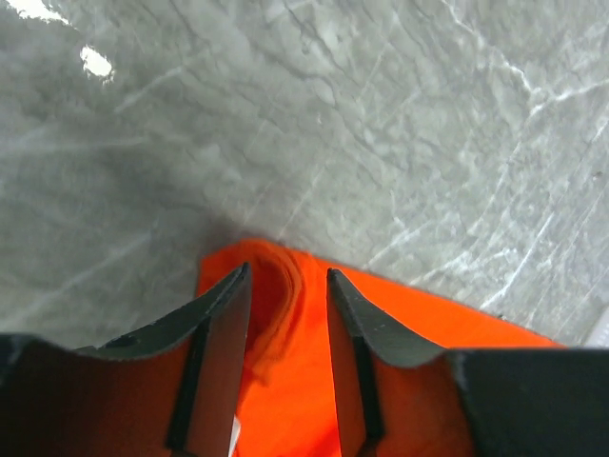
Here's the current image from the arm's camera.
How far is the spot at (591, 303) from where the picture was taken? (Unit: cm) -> approx. 59.3 centimeters
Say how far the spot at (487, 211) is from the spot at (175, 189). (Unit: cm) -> approx. 25.7 centimeters
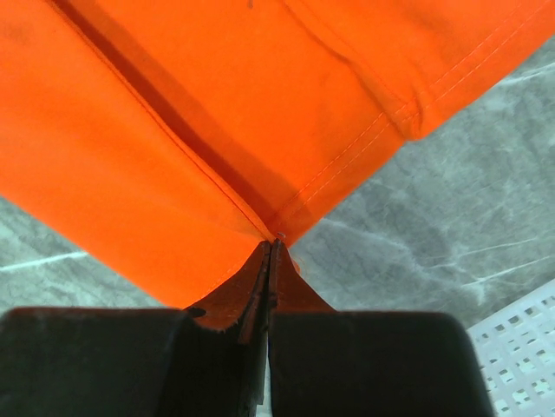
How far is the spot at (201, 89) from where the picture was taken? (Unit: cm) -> approx. 14.2 centimeters
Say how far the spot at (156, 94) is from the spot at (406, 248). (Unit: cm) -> approx. 15.0 centimeters
